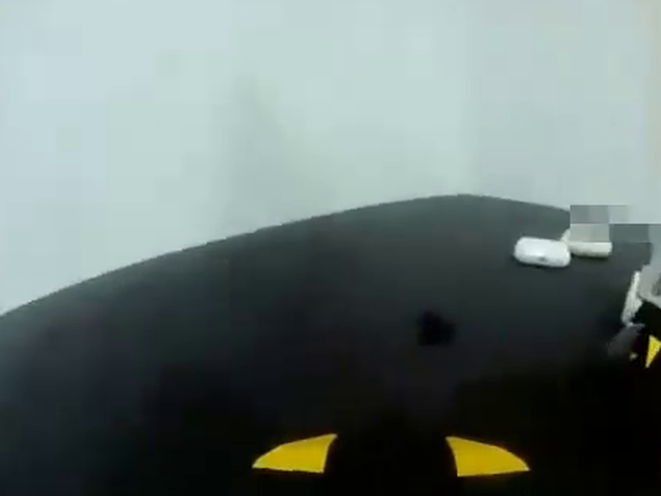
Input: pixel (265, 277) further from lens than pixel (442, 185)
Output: no
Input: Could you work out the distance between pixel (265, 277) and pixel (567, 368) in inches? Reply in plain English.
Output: Roughly 11.3in.
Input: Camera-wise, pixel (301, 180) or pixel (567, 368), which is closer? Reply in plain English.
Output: Pixel (567, 368), by the look of it.
